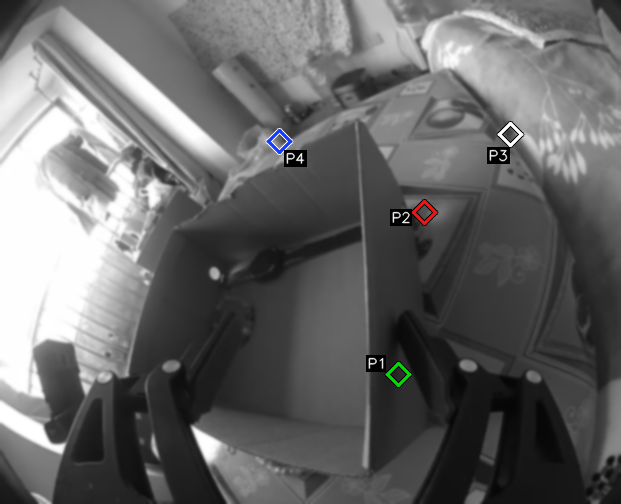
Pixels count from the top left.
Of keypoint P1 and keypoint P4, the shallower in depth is keypoint P1.
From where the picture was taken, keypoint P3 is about 8.5 inches away.
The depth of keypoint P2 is 8.8 inches.
